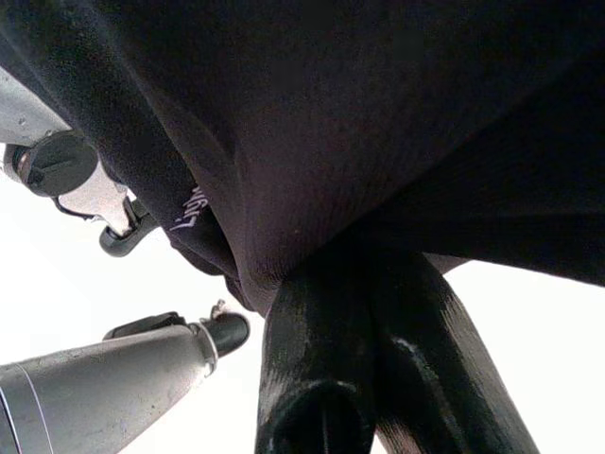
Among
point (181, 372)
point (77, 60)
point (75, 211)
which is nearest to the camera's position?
point (77, 60)

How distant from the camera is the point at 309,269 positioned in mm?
66

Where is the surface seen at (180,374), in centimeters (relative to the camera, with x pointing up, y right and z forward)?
(-12.4, -10.0, 31.4)

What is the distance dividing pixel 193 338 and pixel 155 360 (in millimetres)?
88

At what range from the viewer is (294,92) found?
0.06 meters

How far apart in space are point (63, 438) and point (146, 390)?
6.5 centimetres

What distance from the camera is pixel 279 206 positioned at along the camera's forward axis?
0.07 meters

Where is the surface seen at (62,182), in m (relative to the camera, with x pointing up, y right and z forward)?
(0.040, -0.232, 0.369)

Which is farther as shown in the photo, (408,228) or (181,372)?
(181,372)

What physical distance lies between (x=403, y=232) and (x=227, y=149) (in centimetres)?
4.0

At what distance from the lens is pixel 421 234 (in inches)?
2.54

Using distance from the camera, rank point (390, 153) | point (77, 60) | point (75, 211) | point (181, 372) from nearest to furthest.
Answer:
1. point (390, 153)
2. point (77, 60)
3. point (181, 372)
4. point (75, 211)

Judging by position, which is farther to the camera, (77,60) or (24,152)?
(24,152)

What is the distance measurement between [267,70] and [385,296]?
4.2 centimetres

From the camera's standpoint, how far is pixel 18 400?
0.19m

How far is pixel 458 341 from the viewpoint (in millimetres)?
58

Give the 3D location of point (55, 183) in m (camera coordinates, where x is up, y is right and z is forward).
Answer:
(0.038, -0.238, 0.368)

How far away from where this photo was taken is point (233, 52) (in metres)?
0.07

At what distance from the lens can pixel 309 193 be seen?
63mm

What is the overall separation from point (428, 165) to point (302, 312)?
0.03m

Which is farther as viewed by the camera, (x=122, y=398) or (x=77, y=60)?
(x=122, y=398)

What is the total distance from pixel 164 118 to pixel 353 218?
53 mm

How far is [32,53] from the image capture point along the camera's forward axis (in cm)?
10.0
